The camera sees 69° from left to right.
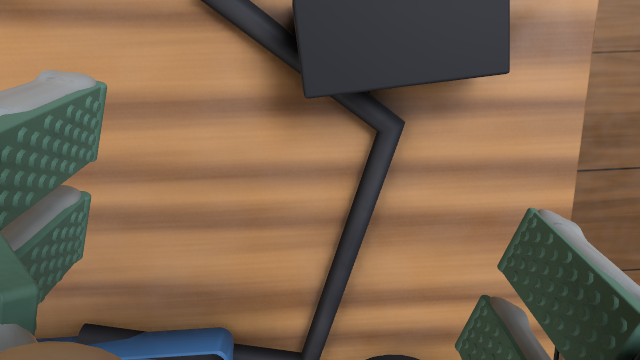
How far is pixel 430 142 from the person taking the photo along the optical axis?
352mm

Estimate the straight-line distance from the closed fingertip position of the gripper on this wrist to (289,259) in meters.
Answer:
0.250

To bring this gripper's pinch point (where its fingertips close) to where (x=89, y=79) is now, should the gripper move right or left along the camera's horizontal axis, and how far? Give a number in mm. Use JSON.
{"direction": "left", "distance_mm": 48}

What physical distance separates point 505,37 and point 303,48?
12.4 centimetres

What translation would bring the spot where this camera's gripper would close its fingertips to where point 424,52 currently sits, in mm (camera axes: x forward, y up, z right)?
(156, 92, 68)

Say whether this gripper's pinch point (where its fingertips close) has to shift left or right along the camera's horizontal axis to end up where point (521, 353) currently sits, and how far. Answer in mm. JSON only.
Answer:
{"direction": "right", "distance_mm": 55}

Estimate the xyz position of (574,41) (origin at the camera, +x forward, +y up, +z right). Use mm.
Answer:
(338, 100, 185)

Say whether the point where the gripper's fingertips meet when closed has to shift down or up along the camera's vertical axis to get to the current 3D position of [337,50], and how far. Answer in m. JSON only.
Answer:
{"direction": "up", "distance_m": 0.092}

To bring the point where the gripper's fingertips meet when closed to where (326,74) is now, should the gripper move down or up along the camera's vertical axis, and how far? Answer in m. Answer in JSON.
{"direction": "up", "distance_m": 0.079}

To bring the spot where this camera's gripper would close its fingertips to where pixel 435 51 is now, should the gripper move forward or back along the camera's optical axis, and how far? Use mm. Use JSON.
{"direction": "forward", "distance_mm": 156}

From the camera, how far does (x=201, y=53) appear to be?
325 millimetres

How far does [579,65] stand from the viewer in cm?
34.3

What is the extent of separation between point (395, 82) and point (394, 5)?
0.045 metres

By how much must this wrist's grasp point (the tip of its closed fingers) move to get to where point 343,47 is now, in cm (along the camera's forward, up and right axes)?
(15.3, 9.4, 1.9)

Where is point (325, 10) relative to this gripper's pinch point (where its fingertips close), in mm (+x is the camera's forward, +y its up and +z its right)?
(146, 114, 8)

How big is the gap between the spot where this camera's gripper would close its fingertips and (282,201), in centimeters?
23.2

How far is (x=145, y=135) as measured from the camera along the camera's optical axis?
0.338 meters

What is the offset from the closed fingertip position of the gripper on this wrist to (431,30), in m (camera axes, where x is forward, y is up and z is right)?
(0.153, 0.104, 0.072)

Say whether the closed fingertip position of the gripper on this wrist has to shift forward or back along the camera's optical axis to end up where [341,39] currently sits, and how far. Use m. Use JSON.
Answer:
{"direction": "forward", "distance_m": 0.151}

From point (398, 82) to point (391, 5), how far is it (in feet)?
0.148
